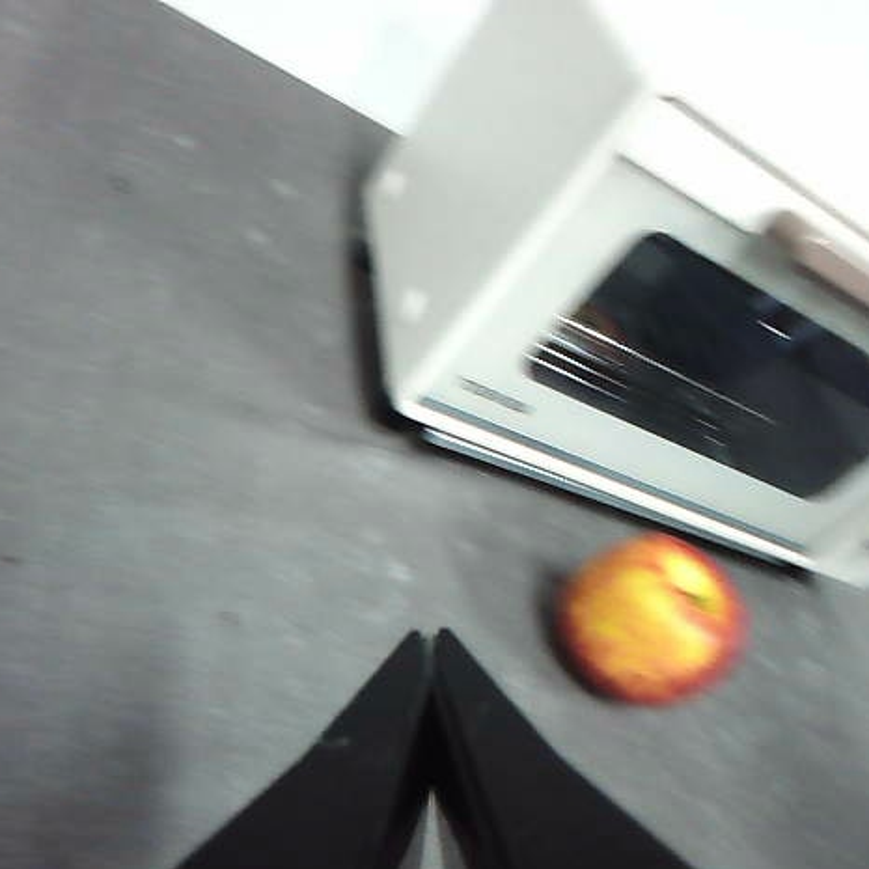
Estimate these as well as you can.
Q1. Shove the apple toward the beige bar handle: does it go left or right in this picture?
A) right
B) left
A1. A

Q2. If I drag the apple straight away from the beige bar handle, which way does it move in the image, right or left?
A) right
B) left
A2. B

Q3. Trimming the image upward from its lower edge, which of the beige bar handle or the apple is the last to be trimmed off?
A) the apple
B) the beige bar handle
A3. B

